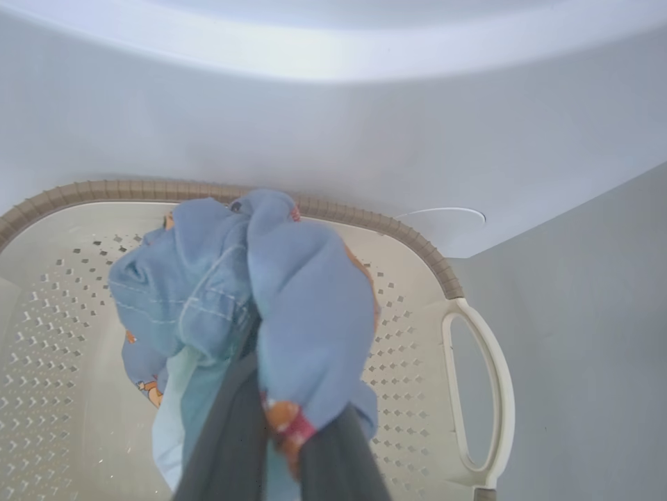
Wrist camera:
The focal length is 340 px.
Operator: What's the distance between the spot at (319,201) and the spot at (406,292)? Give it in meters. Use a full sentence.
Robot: As the crow flies, the spot at (319,201) to the spot at (406,292) is 0.091 meters.
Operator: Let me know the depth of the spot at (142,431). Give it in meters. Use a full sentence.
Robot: The camera is separated from the spot at (142,431) by 0.260 meters.
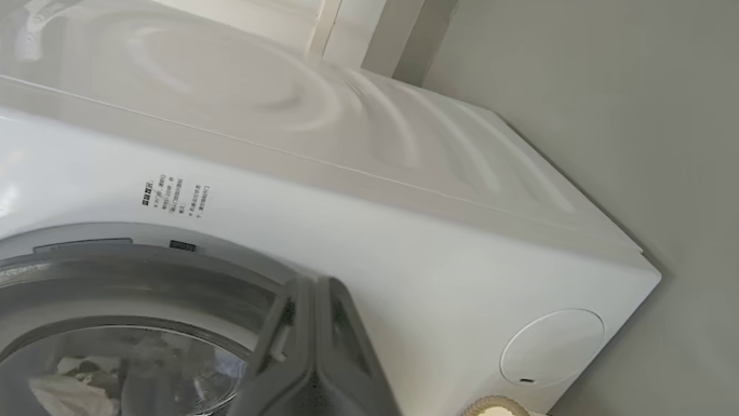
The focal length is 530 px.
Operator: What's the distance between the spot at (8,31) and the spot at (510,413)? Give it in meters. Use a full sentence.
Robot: As the crow flies, the spot at (8,31) to the spot at (510,413) is 0.589 meters.
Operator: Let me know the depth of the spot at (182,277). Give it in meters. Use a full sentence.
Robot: The camera is separated from the spot at (182,277) by 0.359 meters.
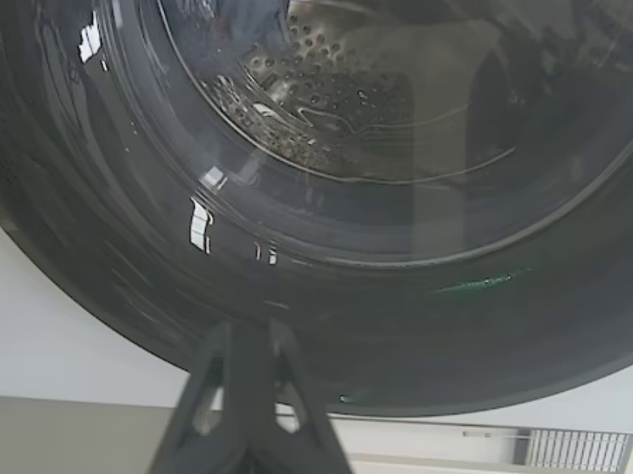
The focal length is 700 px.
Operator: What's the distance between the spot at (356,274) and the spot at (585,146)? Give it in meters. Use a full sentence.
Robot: As the crow flies, the spot at (356,274) to the spot at (585,146) is 0.139 meters.
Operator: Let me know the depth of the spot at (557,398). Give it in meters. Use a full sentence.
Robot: The camera is separated from the spot at (557,398) by 0.463 meters.
